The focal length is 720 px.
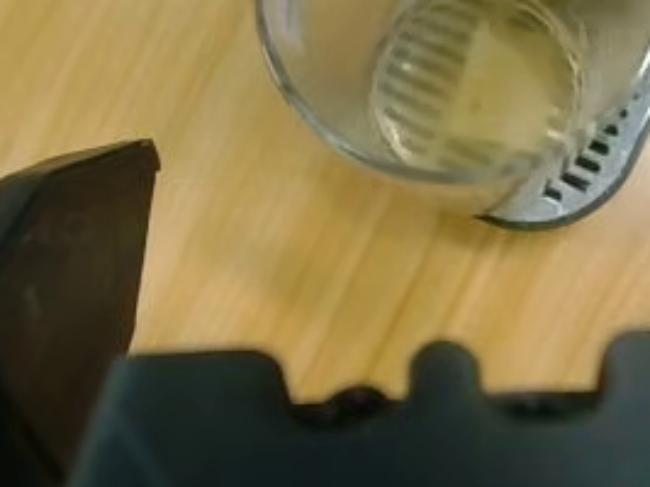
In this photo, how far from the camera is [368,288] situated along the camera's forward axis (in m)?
0.23

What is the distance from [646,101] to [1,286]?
0.17 m

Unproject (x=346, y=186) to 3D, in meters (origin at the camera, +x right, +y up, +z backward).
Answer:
(0.007, 0.019, -0.235)

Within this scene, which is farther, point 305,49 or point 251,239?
point 251,239

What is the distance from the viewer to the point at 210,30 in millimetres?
249

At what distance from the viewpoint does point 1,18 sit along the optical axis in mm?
267

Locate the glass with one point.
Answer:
(463, 10)

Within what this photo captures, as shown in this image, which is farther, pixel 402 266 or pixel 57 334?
pixel 402 266

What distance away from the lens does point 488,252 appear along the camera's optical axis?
0.730 feet

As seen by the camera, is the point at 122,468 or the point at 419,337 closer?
the point at 122,468

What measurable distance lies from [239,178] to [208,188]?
1.1 centimetres

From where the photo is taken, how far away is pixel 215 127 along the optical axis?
0.25m

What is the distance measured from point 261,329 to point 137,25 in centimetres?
11.3

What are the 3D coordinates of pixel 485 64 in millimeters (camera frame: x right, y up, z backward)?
(44, 49, -191)

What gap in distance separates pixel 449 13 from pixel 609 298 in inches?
3.88

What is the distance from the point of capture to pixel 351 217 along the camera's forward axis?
23.4 cm

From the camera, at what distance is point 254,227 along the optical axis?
0.24 m

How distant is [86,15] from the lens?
26.0cm
